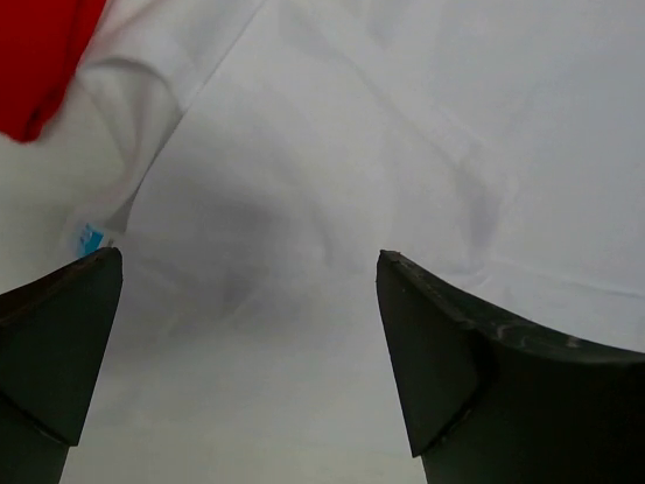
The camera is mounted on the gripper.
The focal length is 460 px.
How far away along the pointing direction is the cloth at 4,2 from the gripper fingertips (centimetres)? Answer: about 8.3cm
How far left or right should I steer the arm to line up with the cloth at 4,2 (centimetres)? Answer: 9.1cm left
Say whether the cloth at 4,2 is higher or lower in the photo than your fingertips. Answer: higher
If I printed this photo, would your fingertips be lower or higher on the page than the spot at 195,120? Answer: lower
